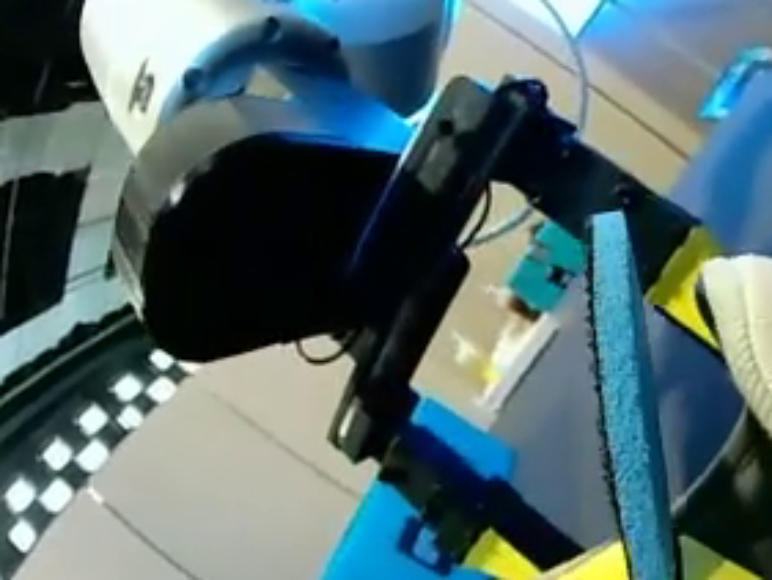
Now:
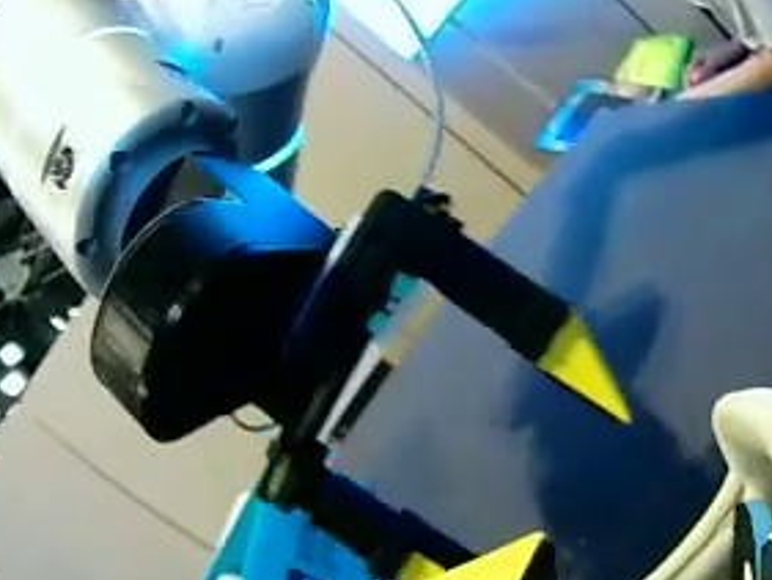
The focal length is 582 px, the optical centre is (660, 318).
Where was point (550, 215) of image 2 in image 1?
[708, 173]
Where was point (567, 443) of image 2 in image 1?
[691, 398]
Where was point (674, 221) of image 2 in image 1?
out of view
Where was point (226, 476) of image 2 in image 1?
hidden
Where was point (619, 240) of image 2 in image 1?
[764, 192]
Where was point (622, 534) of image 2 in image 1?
hidden
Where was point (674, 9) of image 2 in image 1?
out of view
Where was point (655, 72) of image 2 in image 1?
out of view
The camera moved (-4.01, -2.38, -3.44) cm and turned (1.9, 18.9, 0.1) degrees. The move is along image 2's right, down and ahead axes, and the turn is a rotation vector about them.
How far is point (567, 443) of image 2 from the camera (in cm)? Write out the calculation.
In image 1: (691, 398)
Lens distortion: small
With the camera's turn undone = (691, 398) rotated by (-1.9, -18.9, -0.1) degrees = (495, 421)
Shift in x = 495 - 567 = -72 px
Pixels from centre = 495 - 660 = -165 px
Depth = (focal length * move right - pixels from centre * move ahead) / shift = (582 * (-4.01) - (-165) * (-3.44)) / (-72) = (-2333.82 - 567.6) / (-72) = -2901.42 / (-72) = 40.3 cm
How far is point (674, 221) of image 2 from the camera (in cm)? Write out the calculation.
In image 1: out of view, so can't triangulate
Depth ~ 51.1 cm
